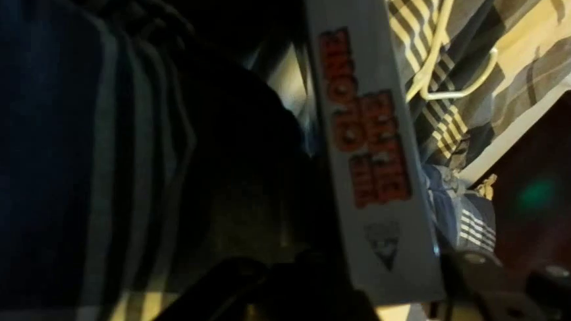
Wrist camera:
Would you say point [423, 217] sits under 20 cm away from the camera? Return a boolean.
=> true
Give me the depth of point [330, 115].
=> about 14.4 cm
How far does the camera sit from point [80, 318]?
=> about 10.6 cm
